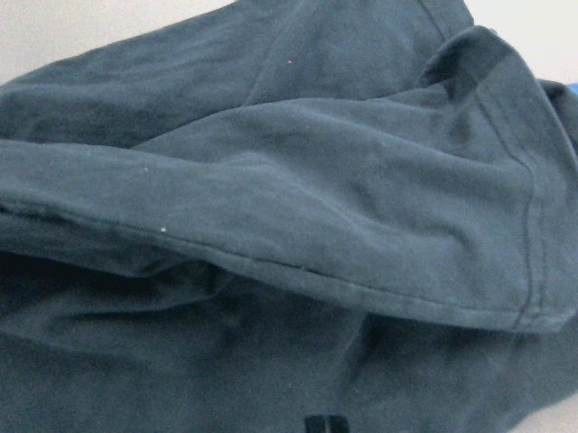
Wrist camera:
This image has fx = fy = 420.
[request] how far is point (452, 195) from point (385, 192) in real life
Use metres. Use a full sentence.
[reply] The actual distance between point (385, 192) and point (452, 195) is close to 0.031 m.
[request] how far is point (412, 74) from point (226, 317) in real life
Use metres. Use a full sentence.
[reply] The actual distance between point (226, 317) and point (412, 74) is close to 0.166 m.
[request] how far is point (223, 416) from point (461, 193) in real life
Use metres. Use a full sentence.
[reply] The actual distance between point (461, 193) and point (223, 416) is close to 0.145 m.
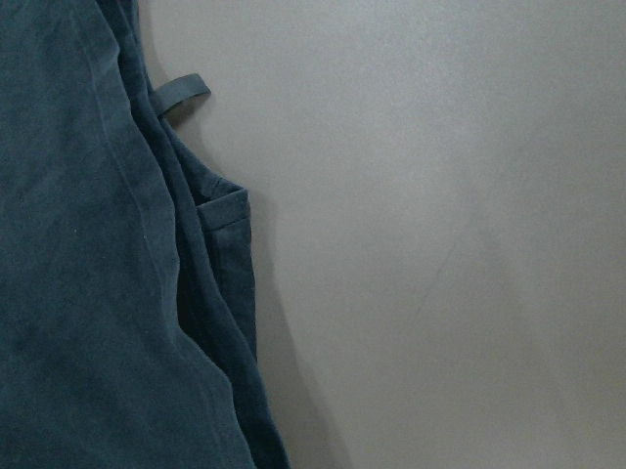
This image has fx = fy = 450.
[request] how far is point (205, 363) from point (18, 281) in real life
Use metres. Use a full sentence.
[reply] The actual distance between point (18, 281) and point (205, 363) is close to 0.126 m.
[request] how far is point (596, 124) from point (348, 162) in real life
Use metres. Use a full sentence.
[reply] The actual distance between point (348, 162) and point (596, 124) is close to 0.127 m.
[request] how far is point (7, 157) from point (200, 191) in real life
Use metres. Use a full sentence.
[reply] The actual distance between point (200, 191) and point (7, 157) is close to 0.124 m.
